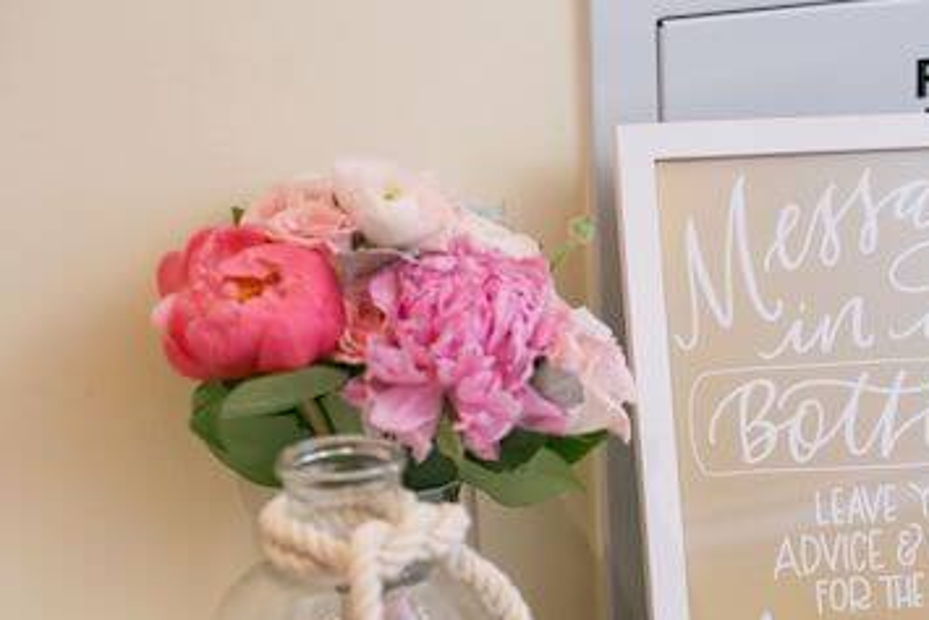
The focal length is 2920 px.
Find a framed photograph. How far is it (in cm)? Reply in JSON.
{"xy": [896, 443], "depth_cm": 128.3}
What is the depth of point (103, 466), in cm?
121.0
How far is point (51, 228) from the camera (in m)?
1.169
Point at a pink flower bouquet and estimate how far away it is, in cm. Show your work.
Location: (388, 338)
Edges: (158, 275), (629, 396)
Size in the image = √((629 - 158)² + (396 - 275)²) = 486 px
Actual size ≈ 18.9 cm
Depth = focal length · actual size / size in the image = 2920 · 18.9 / 486 = 113.6 cm
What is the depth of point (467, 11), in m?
1.242
